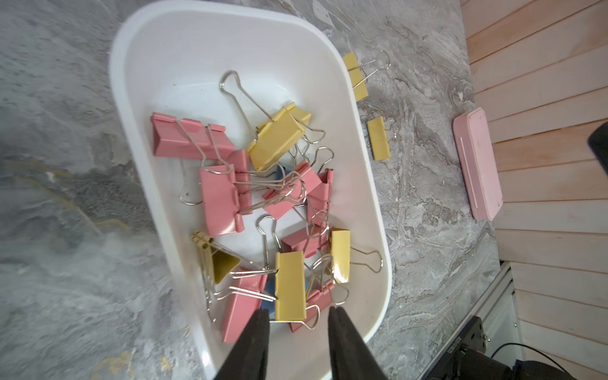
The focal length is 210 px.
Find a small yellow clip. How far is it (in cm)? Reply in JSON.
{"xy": [290, 288], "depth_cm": 17.5}
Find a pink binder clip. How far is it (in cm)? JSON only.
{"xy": [277, 210], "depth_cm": 18.3}
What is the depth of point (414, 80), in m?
0.344
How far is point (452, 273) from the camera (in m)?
0.380
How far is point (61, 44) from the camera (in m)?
0.137
